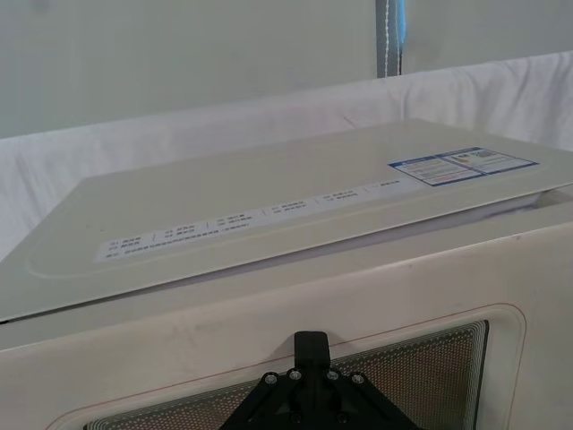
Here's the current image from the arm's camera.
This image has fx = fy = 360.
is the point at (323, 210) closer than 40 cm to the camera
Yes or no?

Yes.

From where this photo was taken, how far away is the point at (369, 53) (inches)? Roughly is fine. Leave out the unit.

28

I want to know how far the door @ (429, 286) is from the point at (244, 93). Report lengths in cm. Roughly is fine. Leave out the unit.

62

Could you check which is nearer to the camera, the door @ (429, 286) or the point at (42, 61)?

door @ (429, 286)

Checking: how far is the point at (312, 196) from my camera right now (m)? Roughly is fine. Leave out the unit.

0.26

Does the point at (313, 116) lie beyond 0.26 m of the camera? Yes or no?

Yes.

